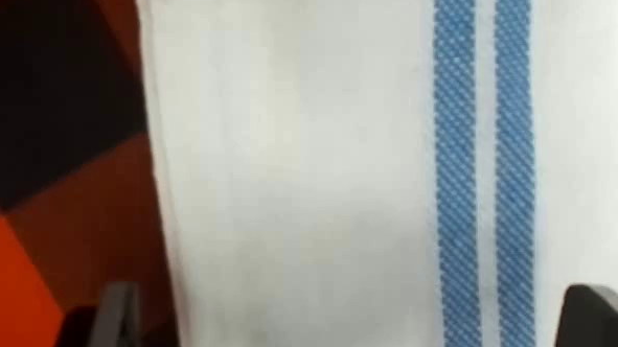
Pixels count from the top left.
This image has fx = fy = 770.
The distance from the camera to pixel (257,187) is 17.8 centimeters.
The estimated depth of the dishcloth at (562,159) from the camera is 20.1 centimeters.
The camera sees pixel (116,270) at a depth of 17.2 centimeters.
From the lens, pixel (290,28) is about 17.6 centimeters away.
The camera is separated from pixel (603,81) by 20.2 centimeters.
Along the camera's viewing axis, pixel (499,297) is 19.9 centimeters out.
Seen from the camera, pixel (310,138) lies at a depth of 18.0 centimeters.
